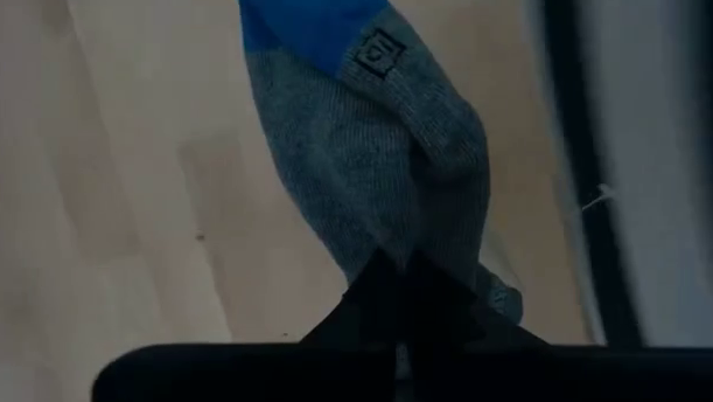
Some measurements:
Q: Let me know the depth of point x=210, y=283. Measure in millimetres. Return JSON.
A: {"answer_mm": 268}
Q: Let me know the depth of point x=617, y=335. Measure in millimetres. Return JSON.
A: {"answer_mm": 255}
Q: Let me know the depth of point x=414, y=168. Measure in millimetres. Return JSON.
A: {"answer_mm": 106}
Q: Let me know the depth of point x=390, y=55. Measure in millimetres. Return JSON.
A: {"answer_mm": 103}
Q: Let me know the depth of point x=250, y=182. Measure in millimetres. Return JSON.
A: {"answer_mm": 261}
Q: Let me know the depth of point x=411, y=39. Measure in millimetres. Return JSON.
A: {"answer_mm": 104}
Q: Compute the depth of point x=452, y=279 in camera coordinates. Measure in millimetres. Return JSON.
A: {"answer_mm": 83}
